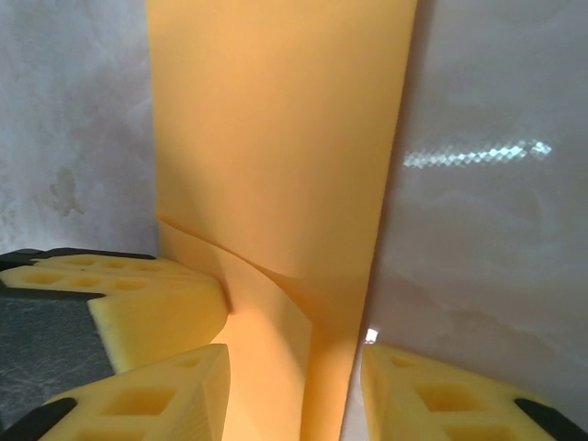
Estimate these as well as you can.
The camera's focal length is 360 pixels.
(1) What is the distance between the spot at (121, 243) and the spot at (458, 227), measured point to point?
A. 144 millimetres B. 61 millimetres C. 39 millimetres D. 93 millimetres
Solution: A
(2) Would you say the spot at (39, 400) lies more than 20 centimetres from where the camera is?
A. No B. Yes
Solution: A
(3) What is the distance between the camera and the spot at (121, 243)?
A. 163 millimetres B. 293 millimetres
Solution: A
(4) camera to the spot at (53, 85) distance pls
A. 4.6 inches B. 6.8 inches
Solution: B
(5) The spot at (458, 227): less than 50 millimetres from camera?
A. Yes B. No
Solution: B
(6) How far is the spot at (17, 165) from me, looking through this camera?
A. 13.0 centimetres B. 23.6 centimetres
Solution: B
